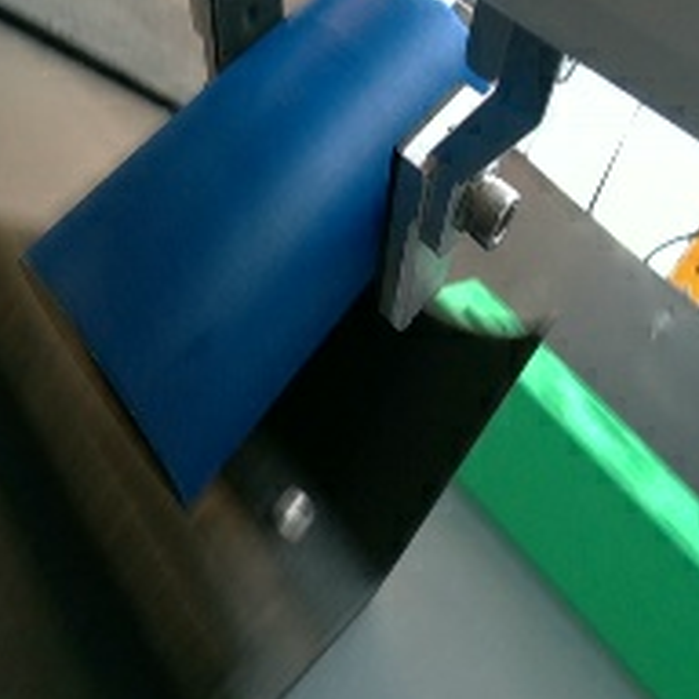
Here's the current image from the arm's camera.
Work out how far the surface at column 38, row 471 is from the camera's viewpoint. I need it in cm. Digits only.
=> 11.1
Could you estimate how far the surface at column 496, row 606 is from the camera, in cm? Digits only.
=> 22.0
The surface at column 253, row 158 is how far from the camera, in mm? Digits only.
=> 106
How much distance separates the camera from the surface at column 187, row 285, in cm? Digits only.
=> 9.8
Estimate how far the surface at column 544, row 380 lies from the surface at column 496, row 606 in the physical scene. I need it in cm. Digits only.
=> 12.3
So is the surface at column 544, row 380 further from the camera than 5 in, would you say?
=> Yes.
